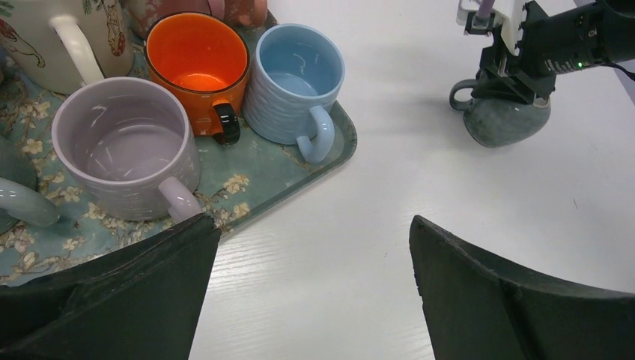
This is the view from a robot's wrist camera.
Would pulling the grey mug at pixel (25, 206) toward the lilac ceramic mug at pixel (122, 136) mean dragging it to the right in the image?
=> yes
Suppose the grey mug at pixel (25, 206) leans over sideways onto the lilac ceramic mug at pixel (122, 136). Which side of the grey mug at pixel (25, 206) should be propped, left or right, camera's view?
=> right
If something struck the white cartoon mug at pixel (64, 37) on its right as seen in the photo, would the white cartoon mug at pixel (64, 37) move toward the edge or the middle of the frame?
=> the edge
If this image is rotated 90 degrees counterclockwise, would the white cartoon mug at pixel (64, 37) end up below or above the gripper?
=> below
